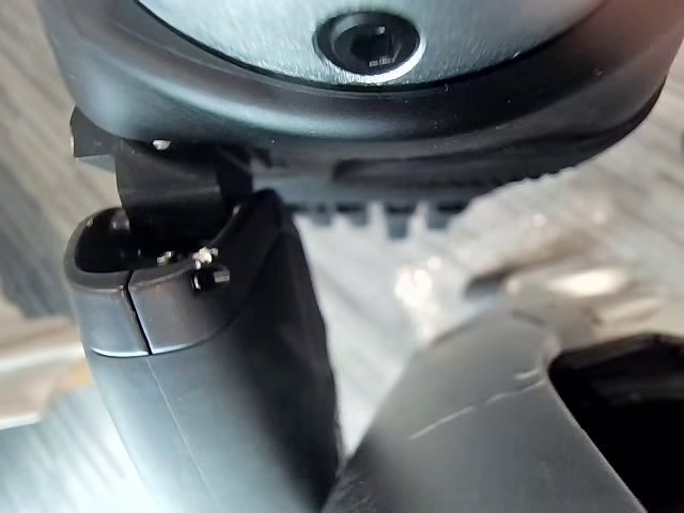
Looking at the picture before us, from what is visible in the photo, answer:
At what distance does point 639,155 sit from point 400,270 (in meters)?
0.440

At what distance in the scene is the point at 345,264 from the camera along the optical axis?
67.8cm

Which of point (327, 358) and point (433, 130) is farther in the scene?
point (327, 358)

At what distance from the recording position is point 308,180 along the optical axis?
0.067m

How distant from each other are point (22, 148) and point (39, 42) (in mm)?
337

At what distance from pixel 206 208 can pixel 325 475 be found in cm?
5.5

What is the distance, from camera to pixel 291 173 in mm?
65

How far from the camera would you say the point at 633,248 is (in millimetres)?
525

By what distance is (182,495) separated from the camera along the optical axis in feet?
0.179

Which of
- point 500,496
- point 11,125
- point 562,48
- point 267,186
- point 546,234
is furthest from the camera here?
point 11,125

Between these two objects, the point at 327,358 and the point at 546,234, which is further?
the point at 546,234

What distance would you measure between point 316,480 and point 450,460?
93mm

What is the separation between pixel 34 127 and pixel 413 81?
1.457 meters

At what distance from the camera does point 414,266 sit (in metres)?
0.630

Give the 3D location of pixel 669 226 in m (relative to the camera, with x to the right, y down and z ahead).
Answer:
(0.519, -0.056, 0.514)

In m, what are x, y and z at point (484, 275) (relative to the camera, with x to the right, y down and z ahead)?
(0.248, 0.026, 0.587)

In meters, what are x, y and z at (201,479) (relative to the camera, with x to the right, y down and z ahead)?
(-0.025, 0.037, 0.054)

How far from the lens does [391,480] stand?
0.123m

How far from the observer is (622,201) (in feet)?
1.762

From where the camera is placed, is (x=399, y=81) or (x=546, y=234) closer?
(x=399, y=81)

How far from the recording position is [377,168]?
0.207ft

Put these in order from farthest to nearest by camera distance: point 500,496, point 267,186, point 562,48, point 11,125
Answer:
point 11,125 → point 500,496 → point 267,186 → point 562,48

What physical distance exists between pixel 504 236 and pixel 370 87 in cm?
59.9
